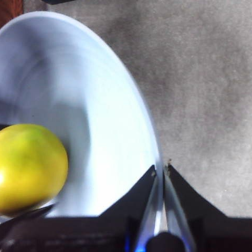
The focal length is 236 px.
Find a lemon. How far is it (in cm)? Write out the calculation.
Position in the image: (22, 165)
Endpoints: (28, 124), (28, 210)
Apparent span = 210 − 124 = 86 px
True span ≈ 6.1 cm
Depth = focal length × true span / apparent span = 236 × 6.1 / 86 = 16.7 cm
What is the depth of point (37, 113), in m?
0.198
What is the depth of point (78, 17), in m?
0.279
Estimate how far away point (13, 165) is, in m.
0.152
